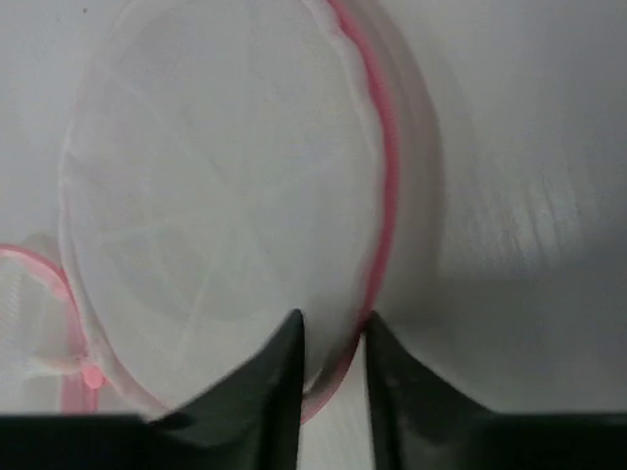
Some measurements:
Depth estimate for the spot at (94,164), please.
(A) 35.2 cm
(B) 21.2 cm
B
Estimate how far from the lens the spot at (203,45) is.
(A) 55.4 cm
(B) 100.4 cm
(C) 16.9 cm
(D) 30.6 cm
C
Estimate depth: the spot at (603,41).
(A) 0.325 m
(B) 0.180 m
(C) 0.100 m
C
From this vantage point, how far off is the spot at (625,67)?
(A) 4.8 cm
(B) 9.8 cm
B
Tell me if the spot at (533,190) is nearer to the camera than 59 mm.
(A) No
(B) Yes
A
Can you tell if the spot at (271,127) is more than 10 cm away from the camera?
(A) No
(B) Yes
B
